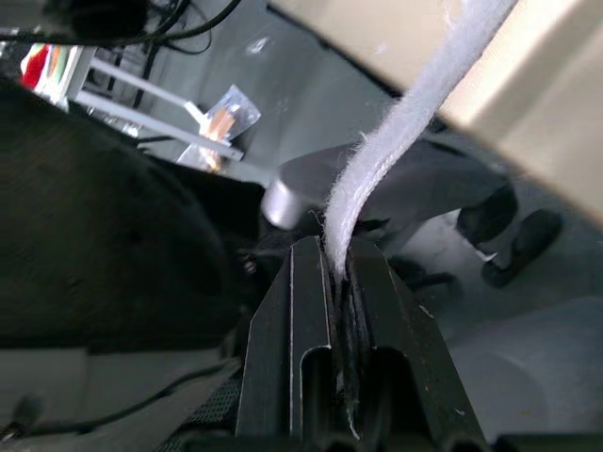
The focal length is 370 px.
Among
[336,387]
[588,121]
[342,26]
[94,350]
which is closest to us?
[336,387]

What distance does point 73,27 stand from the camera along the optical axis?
0.252 m

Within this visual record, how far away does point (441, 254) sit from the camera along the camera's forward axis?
0.891 m

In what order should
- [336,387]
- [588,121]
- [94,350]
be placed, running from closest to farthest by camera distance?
1. [336,387]
2. [588,121]
3. [94,350]

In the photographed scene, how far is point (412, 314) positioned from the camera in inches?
2.78

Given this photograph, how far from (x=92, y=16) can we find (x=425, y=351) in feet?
1.000

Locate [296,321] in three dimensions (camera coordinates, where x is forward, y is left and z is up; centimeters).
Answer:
(6.6, 0.1, -1.7)

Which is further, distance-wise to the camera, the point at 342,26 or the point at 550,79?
the point at 342,26

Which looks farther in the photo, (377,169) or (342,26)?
(342,26)

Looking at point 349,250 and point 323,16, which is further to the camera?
point 323,16

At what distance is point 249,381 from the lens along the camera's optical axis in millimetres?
61

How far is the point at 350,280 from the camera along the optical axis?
0.078m

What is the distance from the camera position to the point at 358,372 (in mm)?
69

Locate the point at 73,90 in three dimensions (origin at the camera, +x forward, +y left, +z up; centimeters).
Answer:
(118.3, 75.2, 44.7)

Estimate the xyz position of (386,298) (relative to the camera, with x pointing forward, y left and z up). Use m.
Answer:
(0.071, -0.016, -0.014)

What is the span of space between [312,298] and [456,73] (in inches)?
2.04

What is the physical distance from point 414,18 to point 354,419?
6.47 inches

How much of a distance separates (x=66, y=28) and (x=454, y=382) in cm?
31.4

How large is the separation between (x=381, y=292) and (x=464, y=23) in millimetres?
55

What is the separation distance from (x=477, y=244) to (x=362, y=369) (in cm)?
83.5

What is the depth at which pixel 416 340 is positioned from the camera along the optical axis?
6.5 centimetres

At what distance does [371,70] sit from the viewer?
0.179 meters

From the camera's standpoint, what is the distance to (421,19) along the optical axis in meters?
0.159
